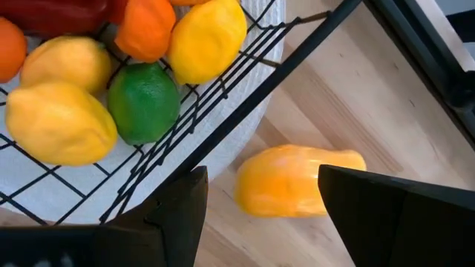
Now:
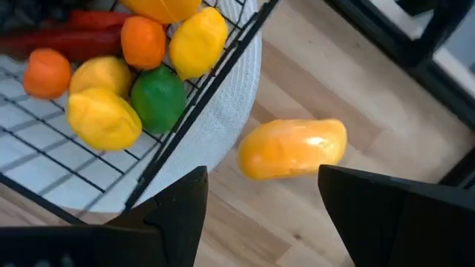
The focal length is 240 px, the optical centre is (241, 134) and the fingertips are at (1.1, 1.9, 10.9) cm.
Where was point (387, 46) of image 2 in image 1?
[429, 73]
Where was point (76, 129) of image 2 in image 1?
[18, 139]
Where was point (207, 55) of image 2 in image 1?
[217, 61]
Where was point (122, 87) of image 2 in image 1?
[96, 81]
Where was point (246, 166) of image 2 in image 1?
[244, 196]
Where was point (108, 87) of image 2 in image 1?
[76, 80]
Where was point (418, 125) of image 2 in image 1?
[442, 168]
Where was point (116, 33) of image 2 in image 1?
[101, 5]
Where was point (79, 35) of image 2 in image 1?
[49, 2]
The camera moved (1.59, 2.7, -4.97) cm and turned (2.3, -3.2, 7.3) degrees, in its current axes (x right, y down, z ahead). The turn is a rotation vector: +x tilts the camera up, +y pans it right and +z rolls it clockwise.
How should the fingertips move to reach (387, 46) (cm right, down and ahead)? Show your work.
Same point in image 1: (429, 73)
Lens distortion: small
Without the rotation = (429, 73) rotated by (-2.3, 3.2, -7.3) degrees = (440, 56)
Shift in x = 440 - 387 = 53 px
Pixels from centre = 440 - 241 = 199 px
Depth = (focal length * move right - pixels from centre * move ahead) / shift = (240 * 1.59 - 199 * (-4.97)) / 53 = (381.6 - (-989.03)) / 53 = 1370.63 / 53 = 25.9 cm
Right of the camera ≈ 15.9 cm
Down from the camera ≈ -9.6 cm
Offset = (right, down, depth) - fingertips = (15.9, -9.6, 25.9) - (1.1, 1.9, 10.9) = (14.8, -11.5, 15.0) cm
Between the fingers? no
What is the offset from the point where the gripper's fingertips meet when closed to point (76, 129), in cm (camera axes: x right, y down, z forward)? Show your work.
Same point in image 1: (18, 139)
Lens distortion: small
Without the rotation = (18, 139) rotated by (-2.3, 3.2, -7.3) degrees = (44, 174)
Shift in y = 174 - 129 = 45 px
Pixels from centre = 174 - 134 = 40 px
Depth = (focal length * move down - pixels from centre * move ahead) / shift = (240 * 2.7 - 40 * (-4.97)) / 45 = (648 - (-198.8)) / 45 = 846.8 / 45 = 18.8 cm
Right of the camera ≈ -13.1 cm
Down from the camera ≈ -0.4 cm
Offset = (right, down, depth) - fingertips = (-13.1, -0.4, 18.8) - (1.1, 1.9, 10.9) = (-14.2, -2.3, 7.9) cm
Between the fingers? no
